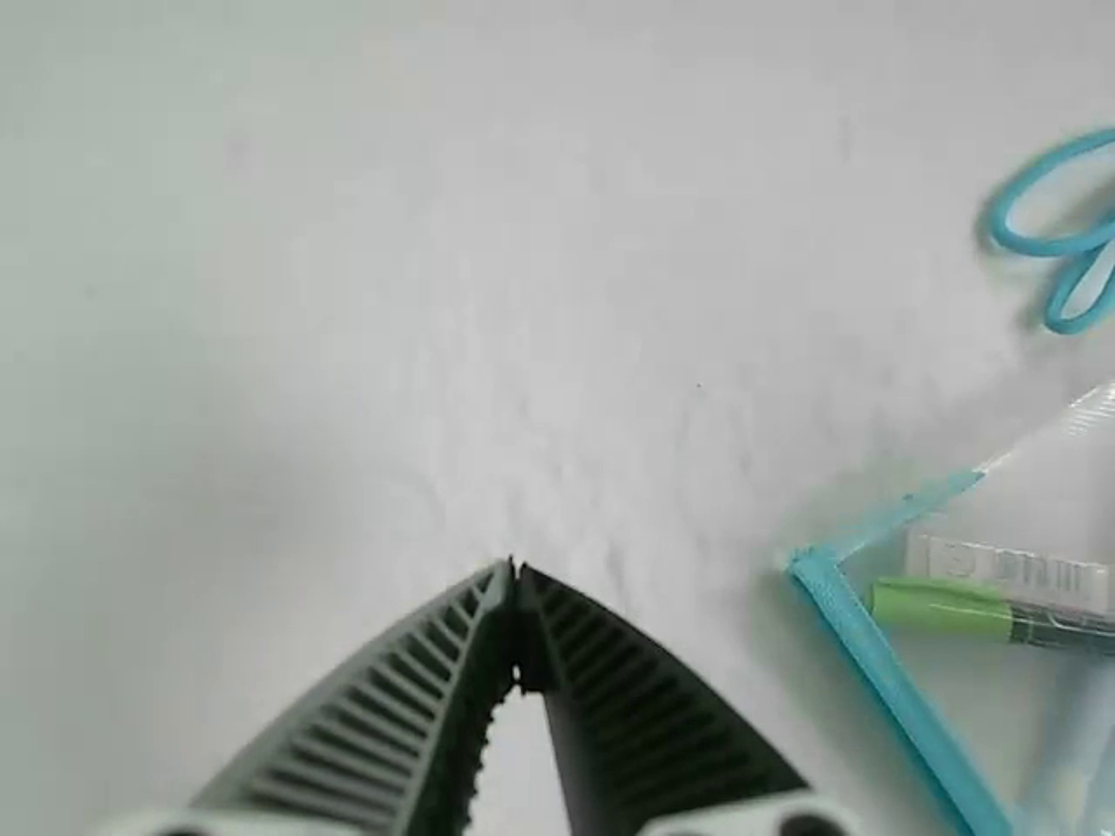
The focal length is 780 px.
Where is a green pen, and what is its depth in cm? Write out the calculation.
Location: (927, 605)
Edges: (987, 638), (994, 591)
Apparent size = √((994 − 987)² + (638 − 591)²) = 48 px
Physical size ≈ 1.4 cm
Depth = focal length × physical size / apparent size = 780 × 1.4 / 48 = 22.8 cm
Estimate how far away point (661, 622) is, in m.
0.263
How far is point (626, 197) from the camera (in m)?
0.295
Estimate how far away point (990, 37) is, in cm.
28.8
